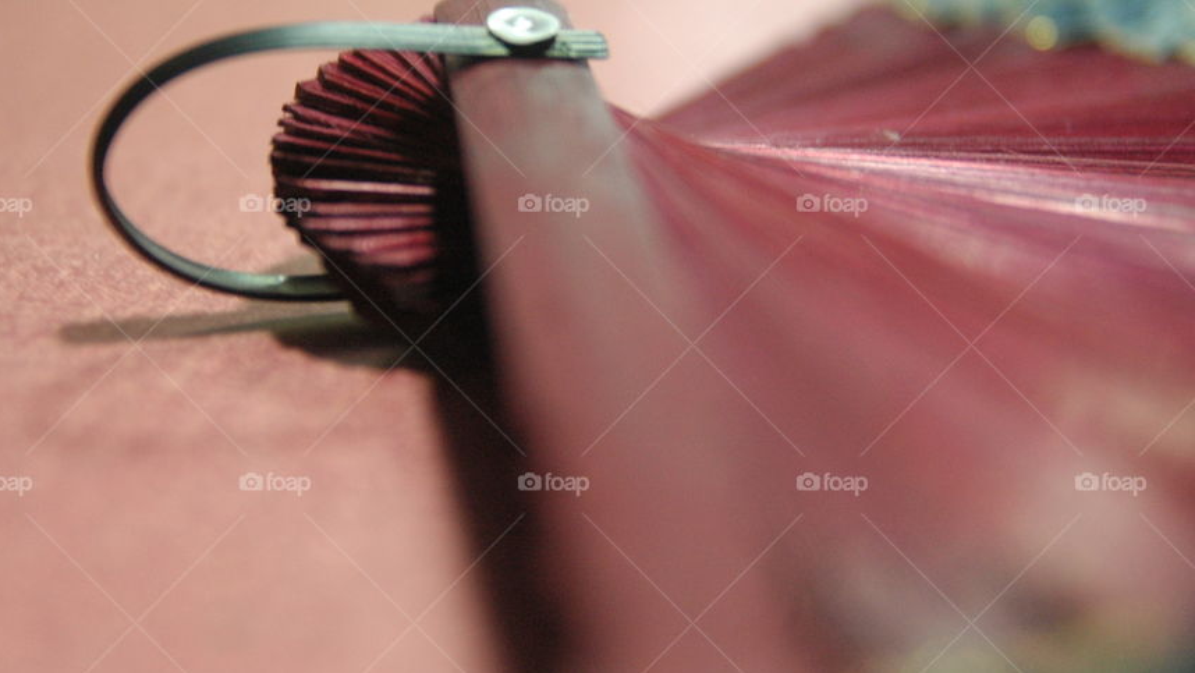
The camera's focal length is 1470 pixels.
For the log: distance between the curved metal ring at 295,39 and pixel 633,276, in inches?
1.0in
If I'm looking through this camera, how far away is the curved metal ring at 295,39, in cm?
8.2cm
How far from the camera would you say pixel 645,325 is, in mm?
67mm
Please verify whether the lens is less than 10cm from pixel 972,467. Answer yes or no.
yes
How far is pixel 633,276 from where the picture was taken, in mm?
70mm
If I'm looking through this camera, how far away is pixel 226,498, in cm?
7.1cm
